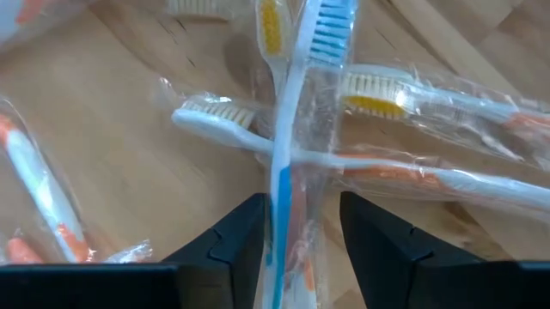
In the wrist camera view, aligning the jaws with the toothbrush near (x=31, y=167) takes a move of 133 mm to the left and 2 mm up.
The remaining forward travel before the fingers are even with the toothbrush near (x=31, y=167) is 28 mm.
